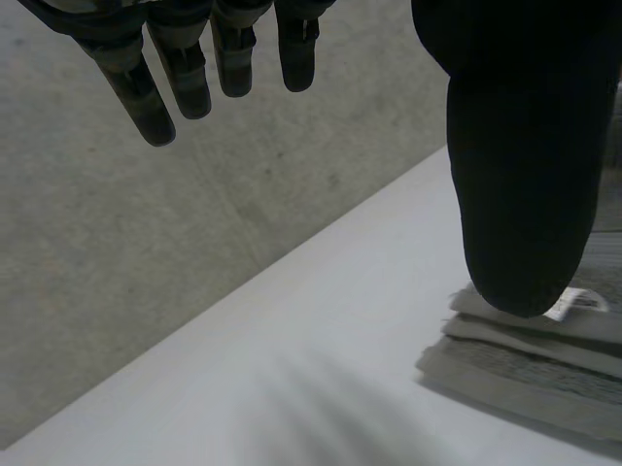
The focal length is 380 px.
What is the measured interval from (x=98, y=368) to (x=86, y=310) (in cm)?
9.6

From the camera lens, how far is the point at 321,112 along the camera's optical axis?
0.75 meters

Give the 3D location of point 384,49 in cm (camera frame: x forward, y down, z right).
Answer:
(80.7, -39.9, 15.4)

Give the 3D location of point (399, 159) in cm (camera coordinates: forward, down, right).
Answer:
(83.8, -16.9, 19.3)

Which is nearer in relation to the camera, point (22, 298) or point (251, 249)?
point (22, 298)

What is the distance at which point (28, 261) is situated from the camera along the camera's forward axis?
0.56 meters

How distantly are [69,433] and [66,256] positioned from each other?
0.815 feet

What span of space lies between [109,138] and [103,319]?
288mm

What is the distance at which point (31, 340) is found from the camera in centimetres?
56.3

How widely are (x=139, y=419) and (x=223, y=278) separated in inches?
10.81

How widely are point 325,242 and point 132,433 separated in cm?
41.0

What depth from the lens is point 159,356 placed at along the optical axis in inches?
23.18

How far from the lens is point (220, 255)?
67.8cm

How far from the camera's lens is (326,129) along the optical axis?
0.76 m

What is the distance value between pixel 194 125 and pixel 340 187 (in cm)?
30.2

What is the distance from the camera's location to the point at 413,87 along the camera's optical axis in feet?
2.77

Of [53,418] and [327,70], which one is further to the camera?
[327,70]

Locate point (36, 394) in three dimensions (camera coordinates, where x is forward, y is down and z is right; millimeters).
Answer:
(568, 238, -414)

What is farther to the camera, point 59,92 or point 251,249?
point 251,249

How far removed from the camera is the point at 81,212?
0.58 m

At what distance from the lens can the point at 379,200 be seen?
74.8cm
